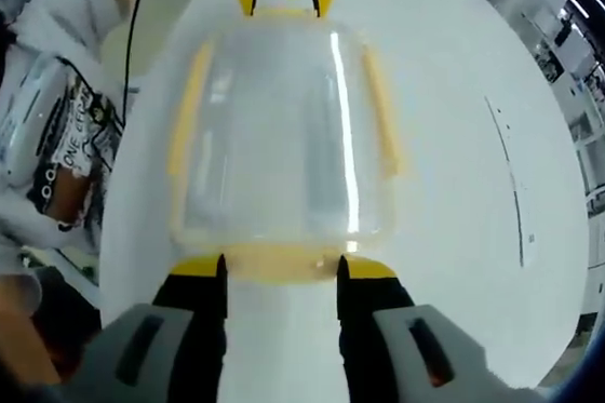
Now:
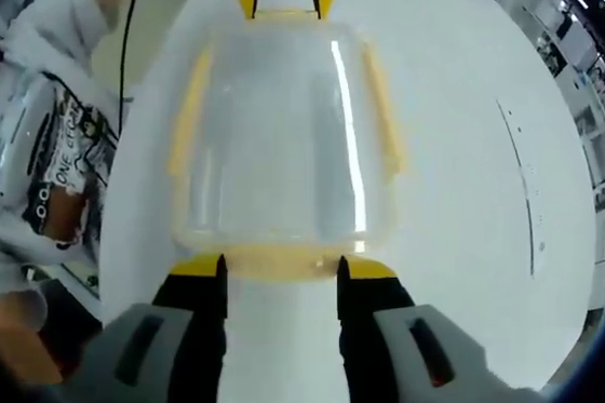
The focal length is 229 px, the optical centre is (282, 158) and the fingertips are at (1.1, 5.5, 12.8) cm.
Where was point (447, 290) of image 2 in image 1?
[444, 289]
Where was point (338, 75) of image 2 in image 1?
[337, 74]
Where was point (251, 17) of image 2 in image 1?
[249, 14]
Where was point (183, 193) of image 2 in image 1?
[181, 192]
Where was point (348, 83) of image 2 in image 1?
[346, 83]
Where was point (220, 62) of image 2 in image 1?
[220, 58]
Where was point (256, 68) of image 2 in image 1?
[255, 64]
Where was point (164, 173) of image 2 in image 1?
[164, 172]
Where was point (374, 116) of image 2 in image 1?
[372, 117]
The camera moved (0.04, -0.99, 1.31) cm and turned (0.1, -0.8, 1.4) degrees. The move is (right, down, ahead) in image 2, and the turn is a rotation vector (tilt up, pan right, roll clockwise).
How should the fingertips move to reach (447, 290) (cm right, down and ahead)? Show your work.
Same point in image 1: (444, 289)
Lens distortion: too large to triangulate
Estimated depth ≈ 15.5 cm
Right of the camera ≈ 16.6 cm
Down from the camera ≈ 13.2 cm
Offset = (right, down, depth) − fingertips = (16.6, 13.2, 15.5) − (1.1, 5.5, 12.8) = (15.5, 7.7, 2.7) cm
If I closed now, would that point be between the fingertips? no
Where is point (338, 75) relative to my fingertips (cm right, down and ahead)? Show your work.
Same point in image 1: (337, 74)
Lens distortion: small
Without the rotation = (337, 74) rotated by (-0.1, 0.8, -1.4) degrees = (338, 73)
Parallax in y = 73 − 75 = -2 px, too small to triangulate
Estimated depth ≈ 25.5 cm
Right of the camera ≈ 6.7 cm
Down from the camera ≈ -10.1 cm
Offset = (right, down, depth) − fingertips = (6.7, -10.1, 25.5) − (1.1, 5.5, 12.8) = (5.6, -15.6, 12.7) cm
If I closed now, would that point be between the fingertips? no
